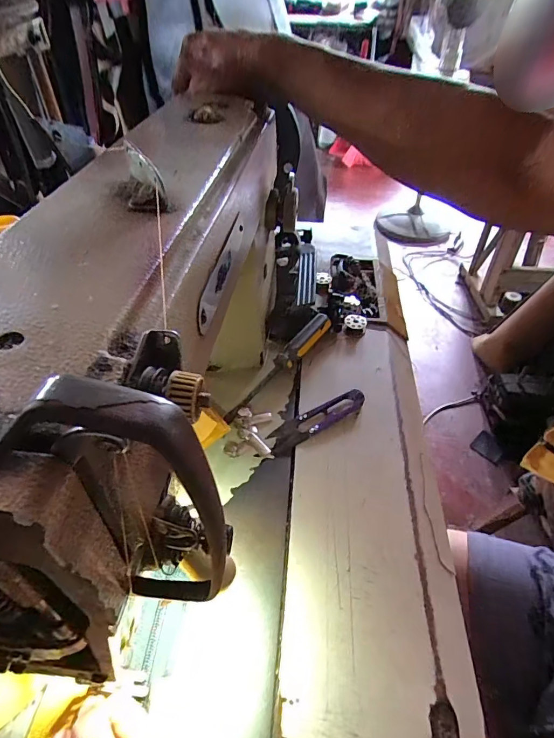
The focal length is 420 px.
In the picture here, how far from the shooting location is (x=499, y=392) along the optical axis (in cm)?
131.2

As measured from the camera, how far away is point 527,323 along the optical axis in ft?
4.954

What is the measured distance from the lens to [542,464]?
71.5 cm

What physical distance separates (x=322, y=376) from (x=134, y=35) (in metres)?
0.752

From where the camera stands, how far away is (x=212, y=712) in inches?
9.05

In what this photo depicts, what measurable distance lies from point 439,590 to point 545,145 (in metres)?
0.324

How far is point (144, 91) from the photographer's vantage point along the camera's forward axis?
0.798 meters

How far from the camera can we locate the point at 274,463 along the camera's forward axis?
35.0cm

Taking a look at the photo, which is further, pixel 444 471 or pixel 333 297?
pixel 444 471

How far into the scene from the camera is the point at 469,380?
155.7 cm

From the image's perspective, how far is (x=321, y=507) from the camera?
0.319m

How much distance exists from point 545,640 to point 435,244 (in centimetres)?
230.7

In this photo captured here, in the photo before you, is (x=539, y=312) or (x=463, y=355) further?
(x=463, y=355)

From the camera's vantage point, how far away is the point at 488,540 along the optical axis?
0.481 metres

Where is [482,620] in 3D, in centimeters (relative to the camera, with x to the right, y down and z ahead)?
(21.1, 26.0, 43.1)

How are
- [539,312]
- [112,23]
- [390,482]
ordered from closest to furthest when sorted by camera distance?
1. [390,482]
2. [112,23]
3. [539,312]

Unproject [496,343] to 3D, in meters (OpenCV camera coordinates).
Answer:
(0.840, -0.096, 1.601)

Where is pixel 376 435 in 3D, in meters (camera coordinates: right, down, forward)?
(0.088, 0.059, 0.371)

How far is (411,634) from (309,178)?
117.1 cm

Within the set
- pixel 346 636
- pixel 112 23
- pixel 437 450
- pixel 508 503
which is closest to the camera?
pixel 346 636

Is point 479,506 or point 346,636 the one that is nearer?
point 346,636

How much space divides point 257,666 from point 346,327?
1.095ft

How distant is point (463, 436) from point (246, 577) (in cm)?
123.4
